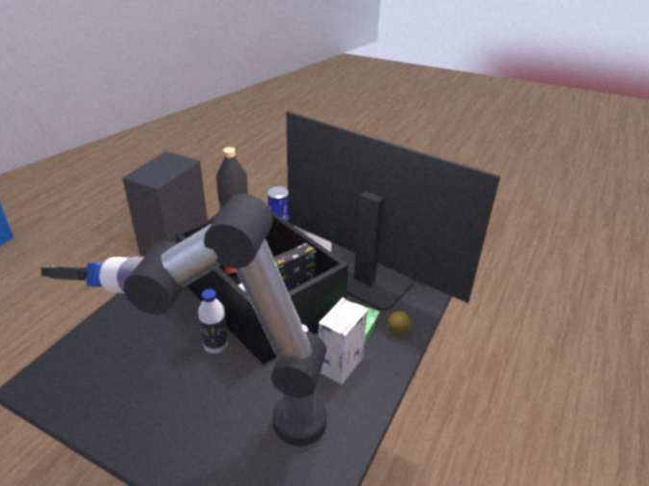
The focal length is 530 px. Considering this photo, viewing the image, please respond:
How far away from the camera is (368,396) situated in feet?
3.85

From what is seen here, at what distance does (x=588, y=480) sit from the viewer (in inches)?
75.90

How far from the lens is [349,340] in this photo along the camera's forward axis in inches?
44.77

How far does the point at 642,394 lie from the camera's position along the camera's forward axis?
224.3cm

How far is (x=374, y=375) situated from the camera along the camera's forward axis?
1.22 metres

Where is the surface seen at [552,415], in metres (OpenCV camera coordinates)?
(0.896, 0.679, 2.145)

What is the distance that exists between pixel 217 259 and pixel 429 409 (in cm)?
157.3

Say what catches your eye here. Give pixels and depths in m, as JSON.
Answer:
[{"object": "monitor", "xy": [388, 210], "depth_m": 1.322}, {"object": "box", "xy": [343, 339], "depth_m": 1.114}, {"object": "ball", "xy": [399, 323], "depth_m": 1.293}, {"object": "bottle", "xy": [212, 323], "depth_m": 1.201}]

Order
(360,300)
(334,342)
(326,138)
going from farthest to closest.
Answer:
(360,300), (326,138), (334,342)

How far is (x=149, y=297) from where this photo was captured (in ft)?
2.73

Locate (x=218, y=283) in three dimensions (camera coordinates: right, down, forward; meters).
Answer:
(-0.253, 0.098, 1.253)

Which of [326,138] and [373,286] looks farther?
[373,286]

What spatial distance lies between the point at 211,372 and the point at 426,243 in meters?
0.60

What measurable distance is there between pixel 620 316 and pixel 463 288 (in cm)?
171.3

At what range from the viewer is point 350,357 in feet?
3.87

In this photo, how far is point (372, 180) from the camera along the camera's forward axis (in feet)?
4.29

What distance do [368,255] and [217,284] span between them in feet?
1.32

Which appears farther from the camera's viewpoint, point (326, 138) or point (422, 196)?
point (326, 138)
